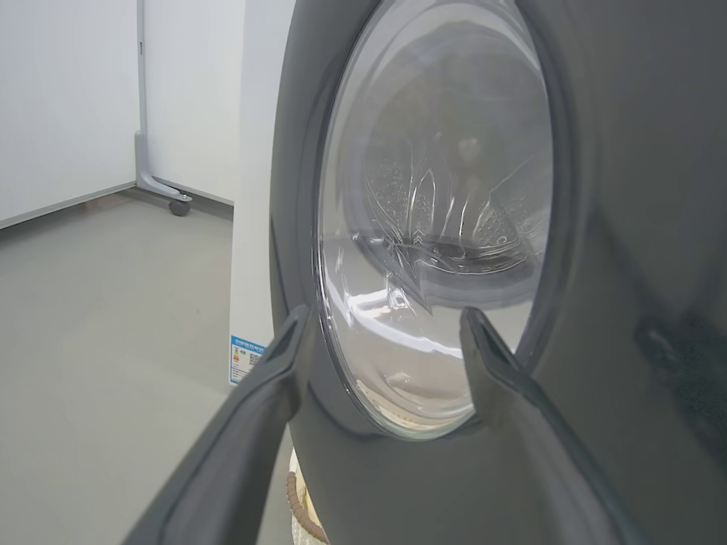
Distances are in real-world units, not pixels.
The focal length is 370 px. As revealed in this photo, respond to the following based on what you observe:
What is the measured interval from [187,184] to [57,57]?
1.467 ft

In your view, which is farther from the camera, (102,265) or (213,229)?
(213,229)

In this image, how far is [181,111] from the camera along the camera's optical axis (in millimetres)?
1102

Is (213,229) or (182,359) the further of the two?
(213,229)

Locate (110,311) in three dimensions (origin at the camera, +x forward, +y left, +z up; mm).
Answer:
(774, 511, -79)

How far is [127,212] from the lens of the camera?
1.148m

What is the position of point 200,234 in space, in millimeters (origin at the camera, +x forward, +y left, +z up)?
(1119, 480, 113)

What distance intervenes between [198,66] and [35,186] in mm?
501

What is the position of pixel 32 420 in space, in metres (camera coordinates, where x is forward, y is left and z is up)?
(0.551, 0.479, -0.214)

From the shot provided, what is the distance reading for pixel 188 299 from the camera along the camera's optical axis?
0.853m

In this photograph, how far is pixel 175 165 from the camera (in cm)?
119.6

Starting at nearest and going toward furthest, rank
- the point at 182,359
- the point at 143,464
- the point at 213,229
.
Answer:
the point at 143,464 → the point at 182,359 → the point at 213,229

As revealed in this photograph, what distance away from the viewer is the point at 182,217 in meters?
1.194

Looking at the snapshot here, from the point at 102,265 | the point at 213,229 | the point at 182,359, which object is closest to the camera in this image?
the point at 182,359

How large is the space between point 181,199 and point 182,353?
664 millimetres

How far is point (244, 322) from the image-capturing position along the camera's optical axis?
1.881 ft

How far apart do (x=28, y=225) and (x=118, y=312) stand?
471 millimetres

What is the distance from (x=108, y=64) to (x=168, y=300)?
67.0 centimetres

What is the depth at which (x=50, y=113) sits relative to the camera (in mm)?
877

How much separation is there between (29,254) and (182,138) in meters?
0.504

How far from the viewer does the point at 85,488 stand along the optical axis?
489 mm

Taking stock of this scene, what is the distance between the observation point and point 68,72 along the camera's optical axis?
88.6 cm
